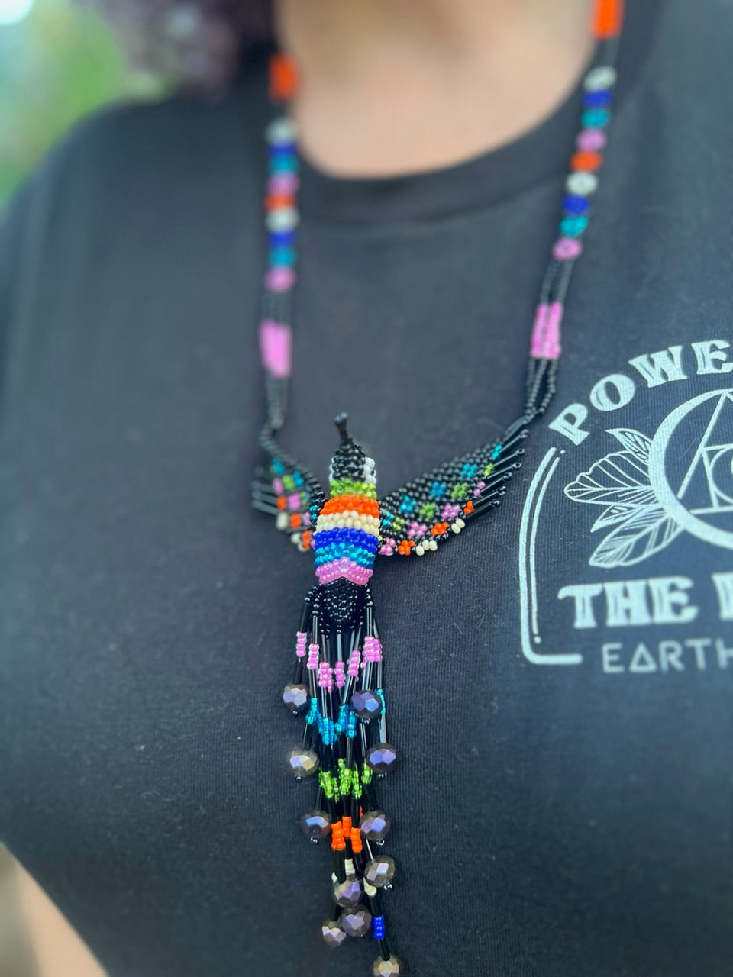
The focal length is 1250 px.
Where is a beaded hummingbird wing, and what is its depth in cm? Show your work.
Pixel: (446, 498)
Endpoints: (379, 549), (524, 438)
Apparent size = sqrt((524 - 379)**2 + (549 - 438)**2) = 183 px
Real size ~ 4.5 cm
Depth = focal length * real size / apparent size = 1250 * 4.5 / 183 = 30.7 cm
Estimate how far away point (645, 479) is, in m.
0.287
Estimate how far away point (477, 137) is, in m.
0.369
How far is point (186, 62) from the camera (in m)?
0.427
